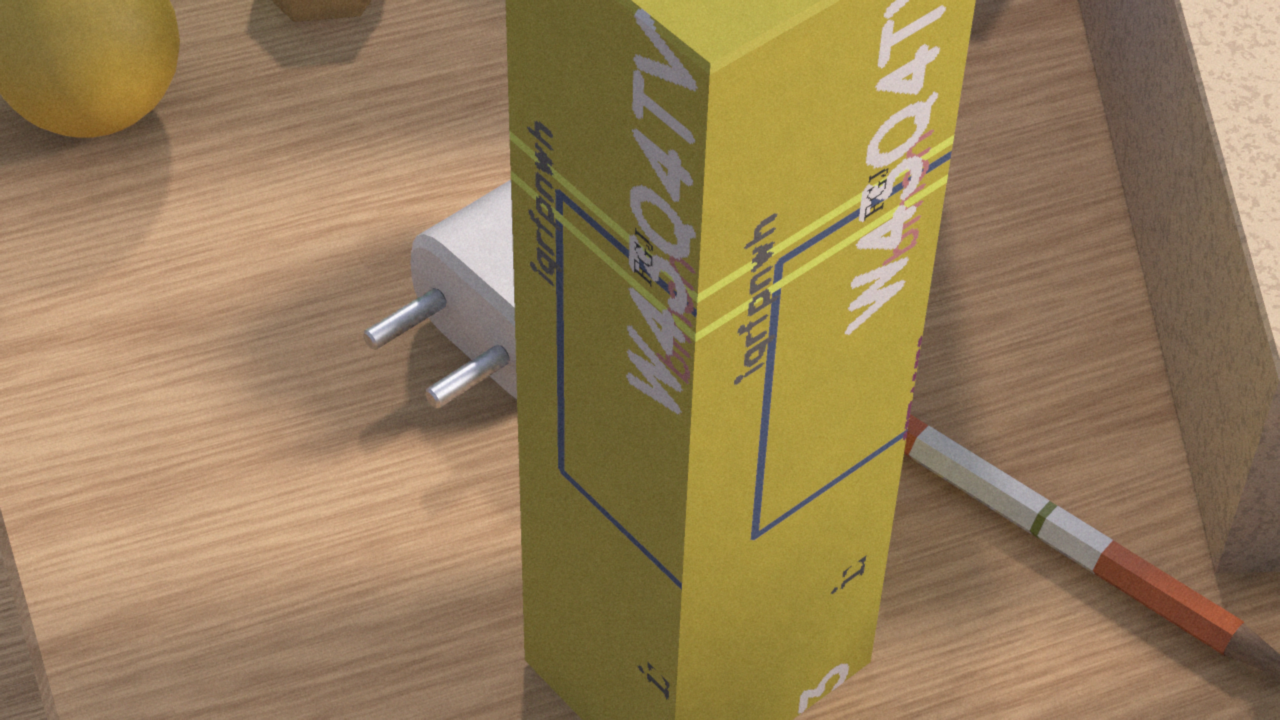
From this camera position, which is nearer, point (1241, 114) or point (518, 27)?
point (518, 27)

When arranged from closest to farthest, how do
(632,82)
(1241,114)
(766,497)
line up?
(632,82)
(766,497)
(1241,114)

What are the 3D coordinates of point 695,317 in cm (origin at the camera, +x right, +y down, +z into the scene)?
(0.7, -0.6, 32.6)

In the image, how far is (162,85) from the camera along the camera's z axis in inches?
20.17

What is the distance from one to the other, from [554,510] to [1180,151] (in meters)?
0.154

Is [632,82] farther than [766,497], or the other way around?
[766,497]

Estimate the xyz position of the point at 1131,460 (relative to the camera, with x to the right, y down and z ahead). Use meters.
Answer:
(0.093, 0.019, 0.473)

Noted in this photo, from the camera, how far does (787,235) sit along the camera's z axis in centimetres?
32.9

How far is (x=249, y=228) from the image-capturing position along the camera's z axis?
1.668 ft

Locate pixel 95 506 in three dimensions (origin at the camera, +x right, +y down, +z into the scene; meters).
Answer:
(-0.101, 0.027, 0.461)

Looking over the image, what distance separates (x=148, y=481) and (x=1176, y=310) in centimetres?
19.8

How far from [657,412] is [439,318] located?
14.4 centimetres

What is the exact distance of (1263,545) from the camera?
1.474ft

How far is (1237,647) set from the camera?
439mm

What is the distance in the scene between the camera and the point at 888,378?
0.376 m

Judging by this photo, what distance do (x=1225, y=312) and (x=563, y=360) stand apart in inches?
5.56

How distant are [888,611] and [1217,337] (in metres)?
0.078

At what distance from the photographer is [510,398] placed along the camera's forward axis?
48.0 cm

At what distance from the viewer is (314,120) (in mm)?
529

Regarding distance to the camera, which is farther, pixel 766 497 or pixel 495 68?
pixel 495 68

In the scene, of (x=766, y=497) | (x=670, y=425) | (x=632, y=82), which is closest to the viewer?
(x=632, y=82)

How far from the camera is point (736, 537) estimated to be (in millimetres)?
374

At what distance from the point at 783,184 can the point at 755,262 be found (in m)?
0.013
